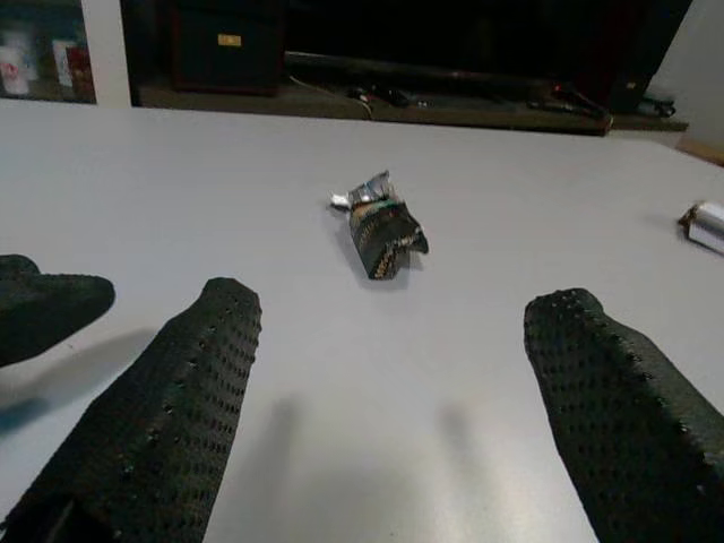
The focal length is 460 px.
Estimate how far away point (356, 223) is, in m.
0.324
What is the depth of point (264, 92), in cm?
102.1
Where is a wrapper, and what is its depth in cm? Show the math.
Position in the image: (384, 227)
Endpoints: (352, 241), (409, 211)
Size in the image = √((409 − 352)² + (241 − 211)²) = 64 px
Physical size ≈ 4.5 cm
Depth = focal length × physical size ÷ size in the image = 460 × 4.5 ÷ 64 = 32.3 cm
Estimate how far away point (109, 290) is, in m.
0.163
